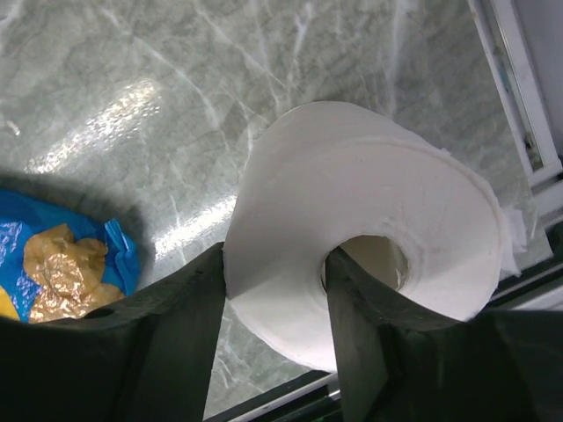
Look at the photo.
the spot at x=431, y=238 depth from viewpoint (mm) = 131
camera proximity the spot at x=277, y=97 vs the spot at x=297, y=181 = spot at x=297, y=181
direct distance the spot at x=431, y=238–the spot at x=505, y=66 (mm) = 150
distance from camera to the spot at x=505, y=66 (mm) = 211
lens-to-spot at x=110, y=200 distance (mm) = 227
the spot at x=222, y=353 camera distance (mm) = 288
